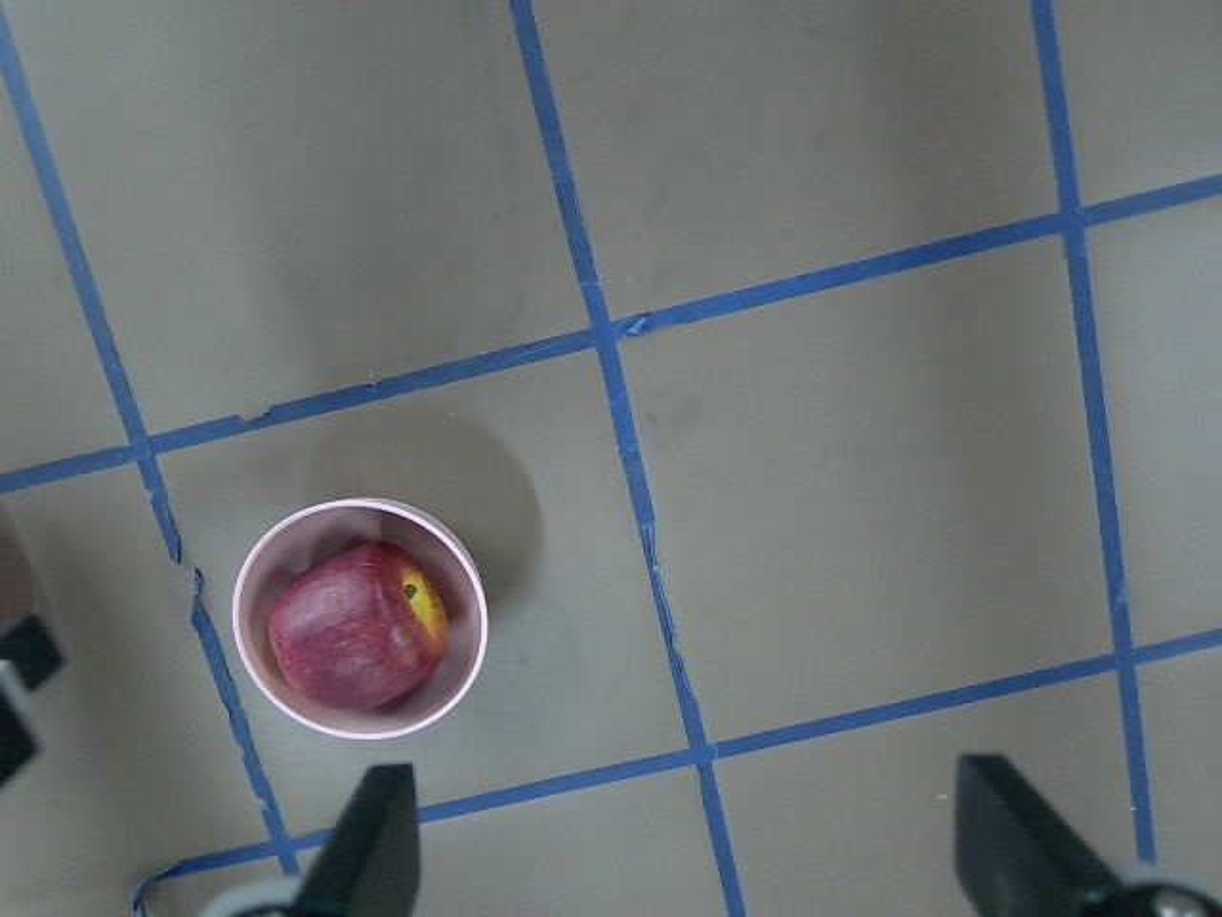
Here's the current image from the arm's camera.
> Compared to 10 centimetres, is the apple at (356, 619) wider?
nope
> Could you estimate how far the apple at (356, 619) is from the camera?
About 0.416 metres from the camera.
